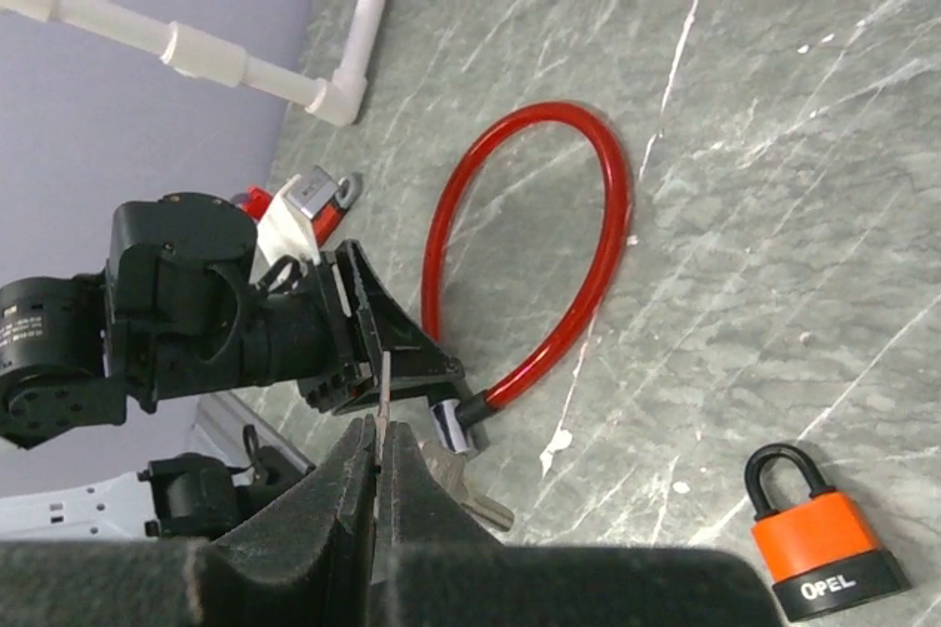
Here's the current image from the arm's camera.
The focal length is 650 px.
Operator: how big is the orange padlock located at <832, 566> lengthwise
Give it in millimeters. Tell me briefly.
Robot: The longest side of the orange padlock located at <832, 566> is approximately 69 millimeters.
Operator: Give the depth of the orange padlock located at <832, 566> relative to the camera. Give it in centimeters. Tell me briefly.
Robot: From the viewpoint of this photo, the orange padlock located at <832, 566> is 25.8 centimeters away.
